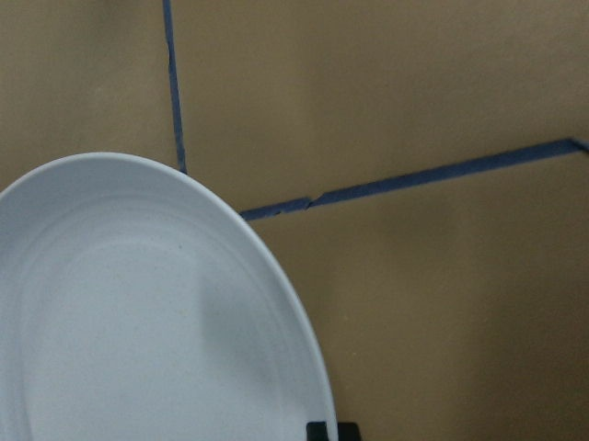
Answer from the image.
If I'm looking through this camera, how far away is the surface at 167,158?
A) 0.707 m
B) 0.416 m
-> B) 0.416 m
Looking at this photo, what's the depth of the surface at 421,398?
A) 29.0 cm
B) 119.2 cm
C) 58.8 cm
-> A) 29.0 cm
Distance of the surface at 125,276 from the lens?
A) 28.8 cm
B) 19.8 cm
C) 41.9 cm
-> B) 19.8 cm
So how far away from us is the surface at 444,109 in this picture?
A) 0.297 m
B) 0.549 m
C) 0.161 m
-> A) 0.297 m
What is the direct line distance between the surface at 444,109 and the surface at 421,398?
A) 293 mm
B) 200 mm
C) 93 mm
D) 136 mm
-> B) 200 mm
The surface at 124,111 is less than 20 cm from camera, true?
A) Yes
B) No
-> B) No
